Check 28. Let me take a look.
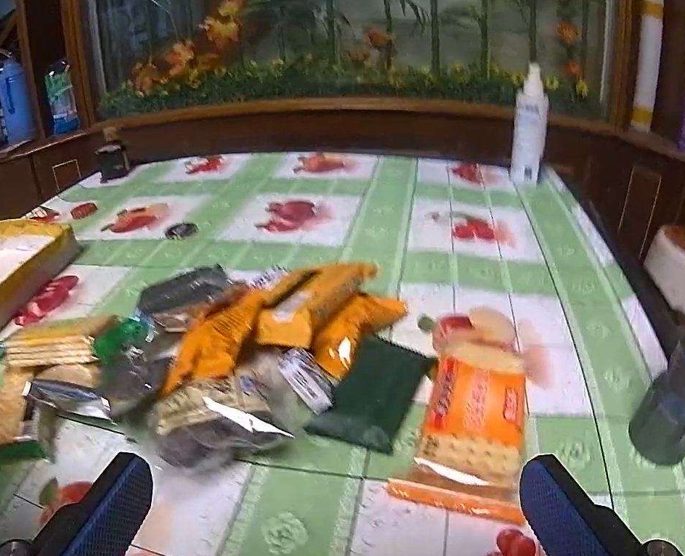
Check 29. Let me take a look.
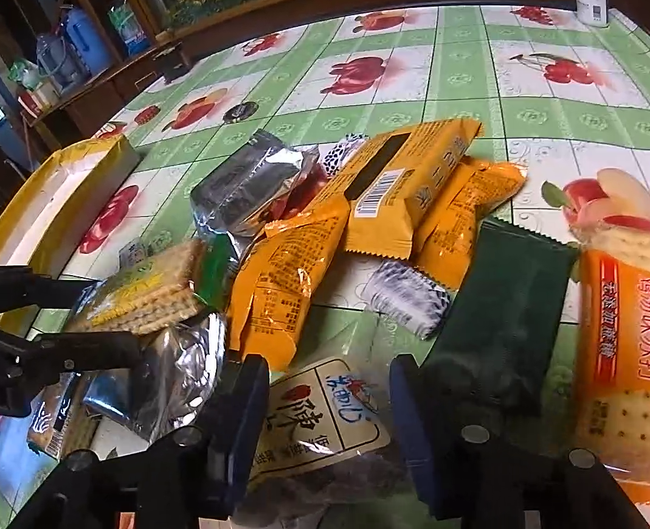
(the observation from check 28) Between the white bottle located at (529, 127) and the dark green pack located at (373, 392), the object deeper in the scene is the white bottle.
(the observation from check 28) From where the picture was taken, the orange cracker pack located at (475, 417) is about 225 mm away.
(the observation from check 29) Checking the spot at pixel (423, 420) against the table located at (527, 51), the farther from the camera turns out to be the table located at (527, 51).
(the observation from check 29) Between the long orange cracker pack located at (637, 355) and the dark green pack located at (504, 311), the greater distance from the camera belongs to the dark green pack.
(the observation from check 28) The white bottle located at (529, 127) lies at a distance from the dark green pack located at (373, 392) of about 459 mm.
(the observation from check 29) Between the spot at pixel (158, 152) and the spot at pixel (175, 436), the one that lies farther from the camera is the spot at pixel (158, 152).
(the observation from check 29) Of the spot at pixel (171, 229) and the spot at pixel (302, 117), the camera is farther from the spot at pixel (302, 117).
